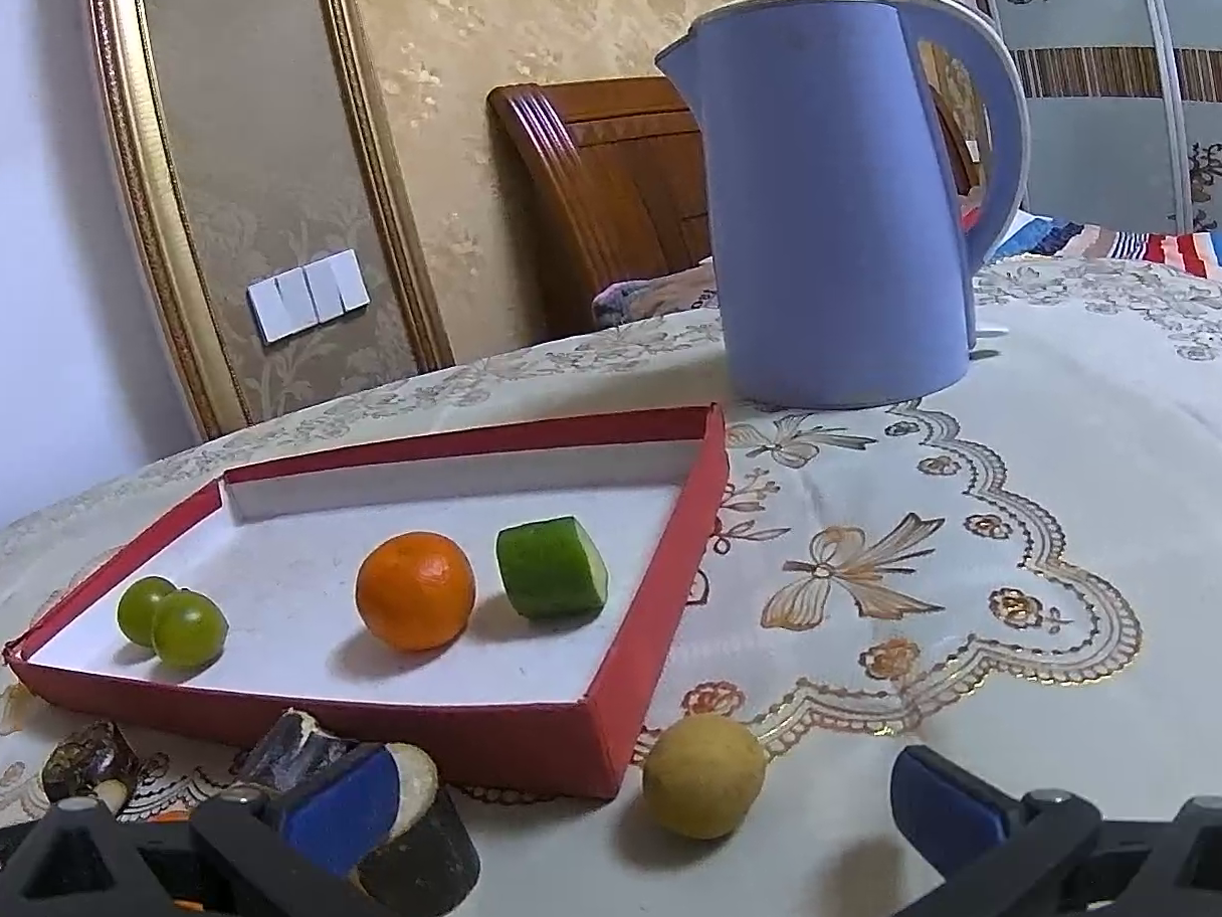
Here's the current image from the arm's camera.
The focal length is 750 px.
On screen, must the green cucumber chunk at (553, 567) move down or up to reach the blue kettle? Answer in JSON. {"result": "up"}
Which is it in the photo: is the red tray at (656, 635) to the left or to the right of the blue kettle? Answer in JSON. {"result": "left"}
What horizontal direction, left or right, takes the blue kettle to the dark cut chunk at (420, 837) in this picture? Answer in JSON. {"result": "left"}
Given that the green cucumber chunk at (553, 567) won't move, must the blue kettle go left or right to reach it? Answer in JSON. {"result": "left"}
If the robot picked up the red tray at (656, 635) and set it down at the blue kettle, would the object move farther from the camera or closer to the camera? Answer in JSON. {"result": "farther"}
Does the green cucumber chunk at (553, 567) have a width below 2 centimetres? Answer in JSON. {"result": false}
